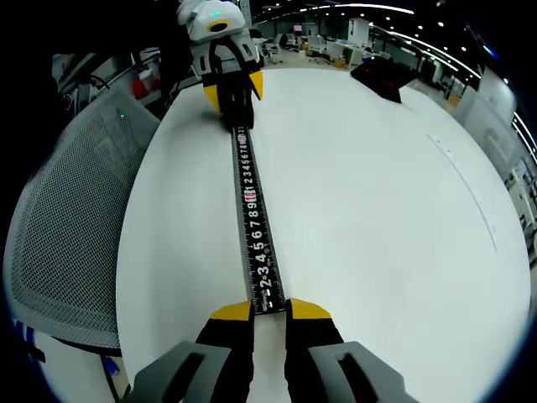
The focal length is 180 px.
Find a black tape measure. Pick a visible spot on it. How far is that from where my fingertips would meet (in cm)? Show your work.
Where the fingertips would meet: pixel (275, 294), depth ≈ 12.5 cm
Black tape measure: pixel (265, 287), depth ≈ 12.1 cm
Forward = object depth − fingertip depth = 12.1 − 12.5 = -0.4 cm
Right of the fingertips ≈ -0.7 cm
Down from the fingertips ≈ -0.8 cm
Straight-line distance = √(forward² + right² + down²) = √((-0.4)² + (-0.7)² + (-0.8)²) = 1.1 cm
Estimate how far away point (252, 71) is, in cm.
20.8
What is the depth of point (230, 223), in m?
0.158
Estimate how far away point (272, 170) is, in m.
0.189
